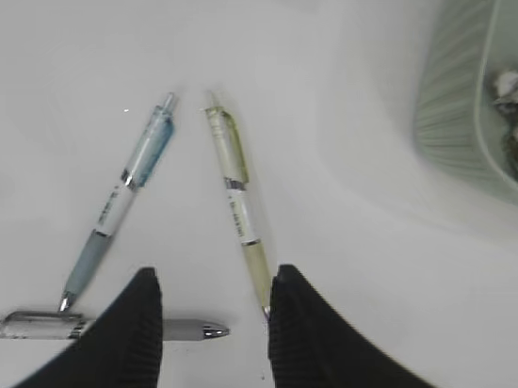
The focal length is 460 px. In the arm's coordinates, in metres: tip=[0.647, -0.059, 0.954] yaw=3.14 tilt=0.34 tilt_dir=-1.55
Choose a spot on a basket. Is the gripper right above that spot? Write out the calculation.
Basket: pixel (457, 116)
Spot straight below the gripper: (211, 201)
Offset right in the image: about 0.110 m
Offset up in the image: about 0.047 m
Image right, in the arm's axes = (cos(yaw), sin(yaw)) = (cos(3.14), sin(3.14)) = (-1.000, 0.002)
Image up, in the arm's axes = (-sin(yaw), cos(yaw)) = (-0.002, -1.000)
Move = offset right * image right + offset up * image up = 0.110 * (-1.000, 0.002) + 0.047 * (-0.002, -1.000) = (-0.110, -0.047) m
Target = tip + move = (0.647, -0.059) + (-0.110, -0.047) = (0.537, -0.106) m
Distance to move = sqrt((-0.110)^2 + (-0.047)^2) = 0.120 m
Lined up (within 0.02 m)? 0.120 >= 0.02, so no
